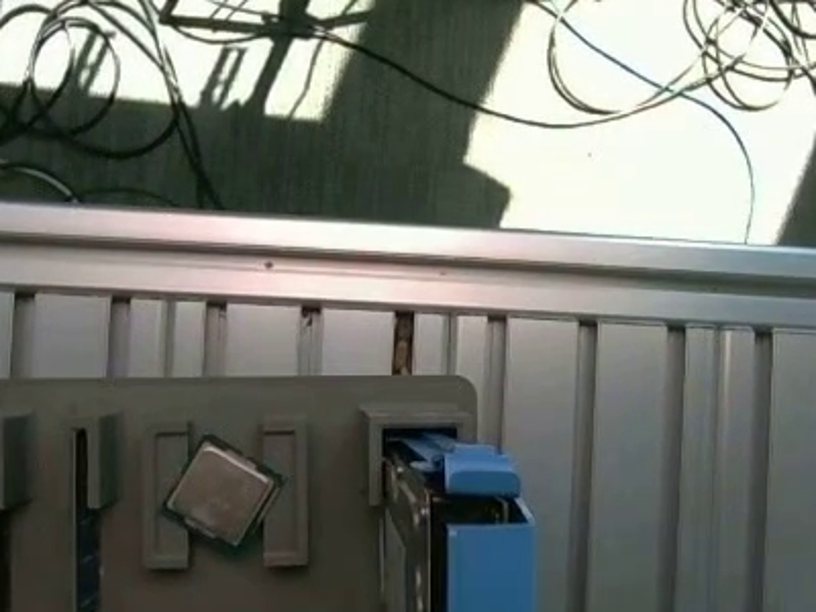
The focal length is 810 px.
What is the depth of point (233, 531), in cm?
32.1
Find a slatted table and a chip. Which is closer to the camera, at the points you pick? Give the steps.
Slatted table: pixel (759, 488), depth: about 35.6 cm
Chip: pixel (223, 492), depth: about 32.0 cm
Depths: 32.0 < 35.6
Closer: chip
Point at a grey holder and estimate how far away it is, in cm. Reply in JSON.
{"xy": [331, 468], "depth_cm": 33.2}
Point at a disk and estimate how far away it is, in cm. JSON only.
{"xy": [476, 572], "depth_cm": 18.5}
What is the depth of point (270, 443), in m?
0.325
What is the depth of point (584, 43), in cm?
122.9
